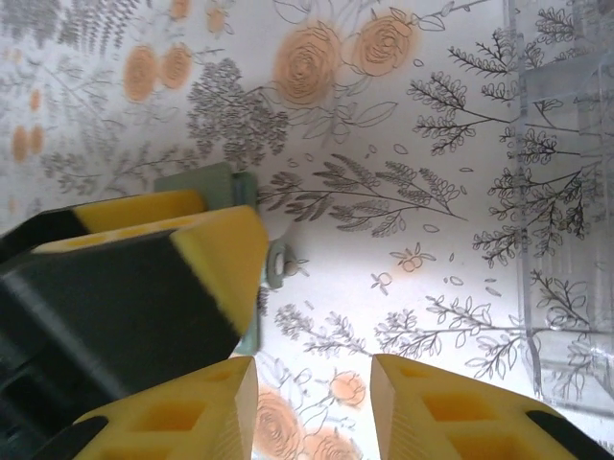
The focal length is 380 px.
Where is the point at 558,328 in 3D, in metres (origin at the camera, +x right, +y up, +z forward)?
(0.089, -0.035, 0.132)

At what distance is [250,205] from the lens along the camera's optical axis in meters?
0.21

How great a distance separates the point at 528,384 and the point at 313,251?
0.10 metres

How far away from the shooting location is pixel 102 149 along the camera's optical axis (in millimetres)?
298

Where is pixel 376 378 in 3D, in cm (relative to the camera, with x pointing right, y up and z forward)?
(1.6, -3.5, 8.8)

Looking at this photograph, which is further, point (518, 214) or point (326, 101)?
point (326, 101)

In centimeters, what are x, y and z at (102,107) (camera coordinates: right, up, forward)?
(-16.6, 9.8, 29.7)

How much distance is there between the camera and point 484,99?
0.14 m

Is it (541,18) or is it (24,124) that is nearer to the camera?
(541,18)

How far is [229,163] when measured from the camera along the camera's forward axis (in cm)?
22.0

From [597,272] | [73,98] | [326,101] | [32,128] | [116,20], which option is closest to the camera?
[597,272]

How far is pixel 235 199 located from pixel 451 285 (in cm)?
12.0

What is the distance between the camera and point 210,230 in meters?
0.10

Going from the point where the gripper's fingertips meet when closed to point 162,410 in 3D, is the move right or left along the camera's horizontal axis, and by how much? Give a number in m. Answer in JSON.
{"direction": "left", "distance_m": 0.029}

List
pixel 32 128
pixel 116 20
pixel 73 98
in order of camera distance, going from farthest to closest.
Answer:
pixel 32 128
pixel 73 98
pixel 116 20

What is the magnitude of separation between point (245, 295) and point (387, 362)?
45 millimetres

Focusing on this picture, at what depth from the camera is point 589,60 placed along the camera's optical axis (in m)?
0.13

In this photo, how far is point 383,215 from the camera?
0.552 ft

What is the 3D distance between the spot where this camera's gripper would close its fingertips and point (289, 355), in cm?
11.0

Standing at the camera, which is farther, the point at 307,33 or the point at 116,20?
the point at 116,20

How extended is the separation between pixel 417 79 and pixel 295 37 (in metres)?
0.07

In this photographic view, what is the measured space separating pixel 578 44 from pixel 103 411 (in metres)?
0.17

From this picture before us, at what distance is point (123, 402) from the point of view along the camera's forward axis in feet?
0.22

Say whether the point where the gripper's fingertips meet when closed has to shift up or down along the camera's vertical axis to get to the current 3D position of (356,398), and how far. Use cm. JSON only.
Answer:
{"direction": "down", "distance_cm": 4.4}

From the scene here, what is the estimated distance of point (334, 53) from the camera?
7.12 inches

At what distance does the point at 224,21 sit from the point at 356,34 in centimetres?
9.3

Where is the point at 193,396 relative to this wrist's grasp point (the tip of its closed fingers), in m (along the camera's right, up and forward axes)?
(-0.023, 0.004, -0.023)
